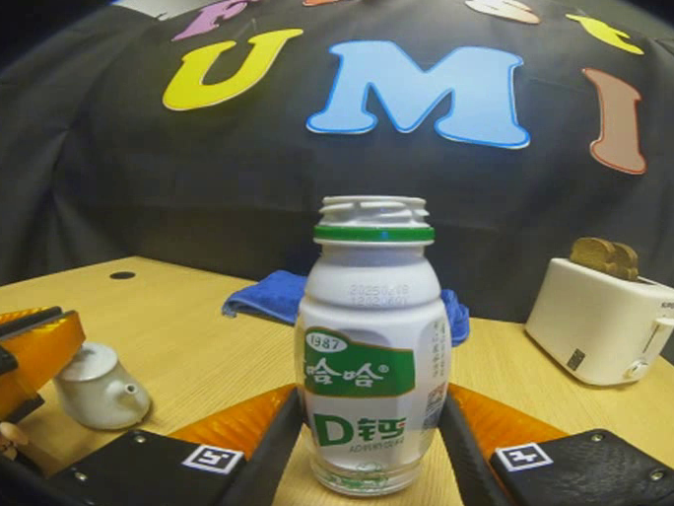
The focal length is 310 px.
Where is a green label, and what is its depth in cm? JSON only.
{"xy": [353, 368], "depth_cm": 9.9}
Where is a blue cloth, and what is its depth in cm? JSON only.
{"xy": [270, 299], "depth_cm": 45.1}
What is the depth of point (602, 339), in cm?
30.6
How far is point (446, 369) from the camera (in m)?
0.115
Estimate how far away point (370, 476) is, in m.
0.118
